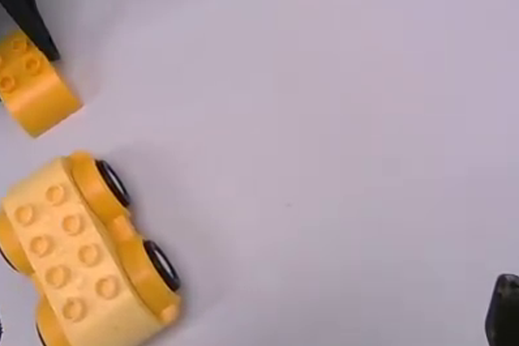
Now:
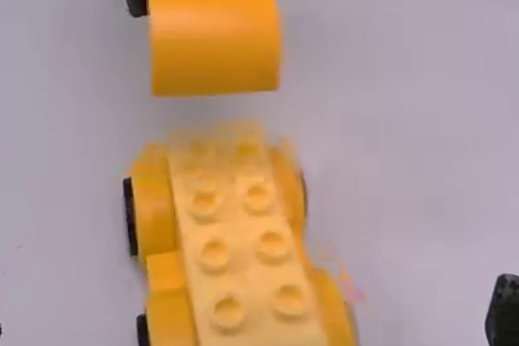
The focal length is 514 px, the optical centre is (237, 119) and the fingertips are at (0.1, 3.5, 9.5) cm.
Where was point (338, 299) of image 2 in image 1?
[145, 258]
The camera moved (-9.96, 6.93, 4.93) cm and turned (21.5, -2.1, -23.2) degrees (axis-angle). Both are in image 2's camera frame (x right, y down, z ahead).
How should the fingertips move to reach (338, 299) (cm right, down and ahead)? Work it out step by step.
In image 1: (145, 258)
Lens distortion: small
With the camera's turn undone = (145, 258) rotated by (-21.5, 2.1, 23.2) degrees = (51, 435)
Parallax in x = 51 - 338 = -287 px
Pixels from centre = 51 - 237 = -186 px
Depth = (focal length * move right - pixels from centre * move ahead) / parallax = (514 * (-9.96) - (-186) * 4.93) / (-287) = (-5119.44 - (-916.98)) / (-287) = -4202.46 / (-287) = 14.6 cm
Right of the camera = (x - centre x) * depth / focal length = (338 - 237) * 14.6 / 514 = 2.9 cm
Down from the camera = (y - centre y) * depth / focal length = (299 - 119) * 14.6 / 514 = 5.1 cm
From the fingertips = (right, down, depth) - fingertips = (2.9, 5.1, 14.6) - (0.1, 3.5, 9.5) = (2.8, 1.6, 5.1) cm
Would closing now pinch that exact spot? no
